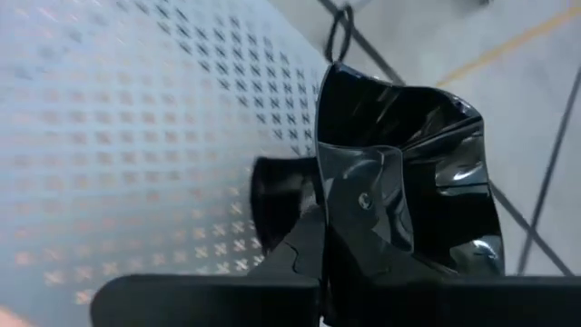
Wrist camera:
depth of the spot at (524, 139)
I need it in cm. I'd estimate 206.5 centimeters.
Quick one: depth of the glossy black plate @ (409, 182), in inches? The depth is 5.7 inches.
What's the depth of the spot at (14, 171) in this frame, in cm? 13.8 centimeters from the camera.
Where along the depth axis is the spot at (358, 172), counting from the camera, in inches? 5.3 inches.
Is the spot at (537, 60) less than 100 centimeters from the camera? No
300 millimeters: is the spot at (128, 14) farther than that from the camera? No
